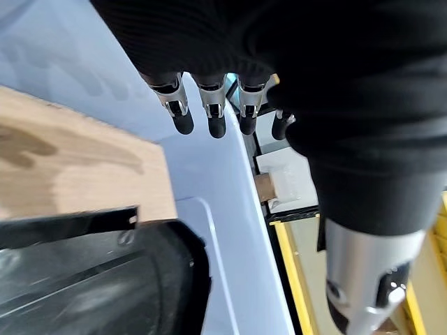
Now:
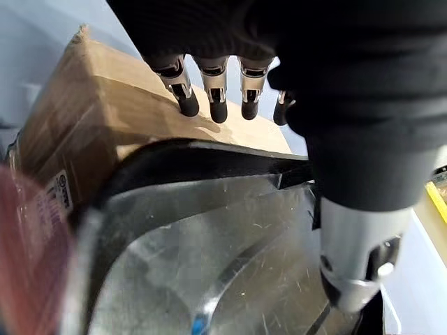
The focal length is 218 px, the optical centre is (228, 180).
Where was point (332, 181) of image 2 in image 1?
on the gripper
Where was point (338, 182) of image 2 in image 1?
on the gripper
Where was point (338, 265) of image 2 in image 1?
on the gripper
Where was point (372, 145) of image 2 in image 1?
on the gripper
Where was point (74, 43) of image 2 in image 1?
out of view
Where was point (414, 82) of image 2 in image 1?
on the gripper
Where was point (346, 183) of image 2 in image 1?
on the gripper
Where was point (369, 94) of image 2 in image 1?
on the gripper
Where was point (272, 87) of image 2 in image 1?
on the gripper
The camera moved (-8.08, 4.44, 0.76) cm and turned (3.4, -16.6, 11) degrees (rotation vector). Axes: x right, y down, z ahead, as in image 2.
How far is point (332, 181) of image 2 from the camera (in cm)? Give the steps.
In image 1: it moves with the camera, so can't triangulate
Estimated depth ≈ 6.0 cm
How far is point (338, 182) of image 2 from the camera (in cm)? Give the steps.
In image 1: it moves with the camera, so can't triangulate
Estimated depth ≈ 5.8 cm
